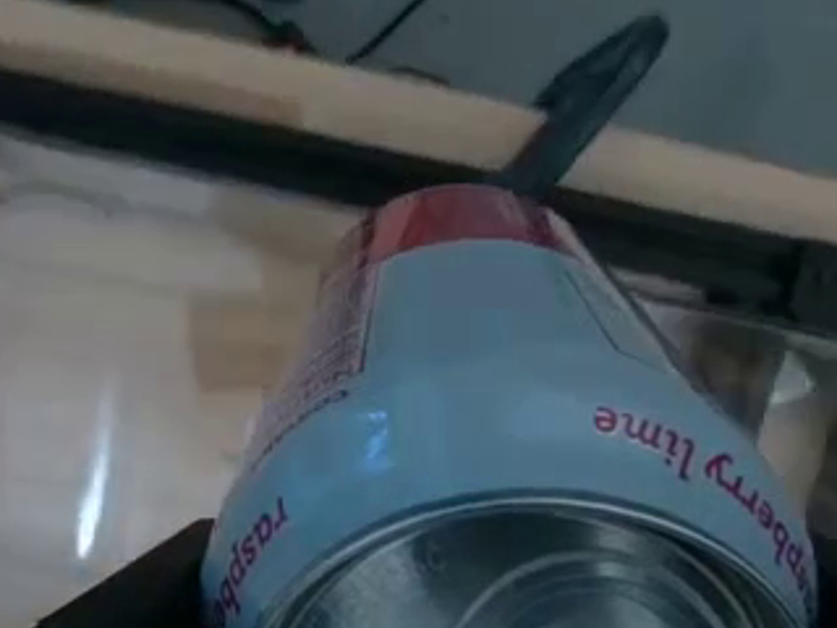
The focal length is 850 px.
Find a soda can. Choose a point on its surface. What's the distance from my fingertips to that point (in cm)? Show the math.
Where the fingertips would meet: at (475, 551), depth: about 10.9 cm
Soda can: at (511, 574), depth: about 7.6 cm
Forward = object depth - fingertip depth = 7.6 - 10.9 = -3.3 cm
Right of the fingertips: about 0.0 cm
Down from the fingertips: about -0.4 cm
Distance = sqrt(forward^2 + right^2 + down^2) = sqrt((-3.3)^2 + 0.0^2 + (-0.4)^2) = 3.3 cm
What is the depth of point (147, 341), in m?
0.265
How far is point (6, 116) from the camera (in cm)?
25.0
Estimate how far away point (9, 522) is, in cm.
27.3
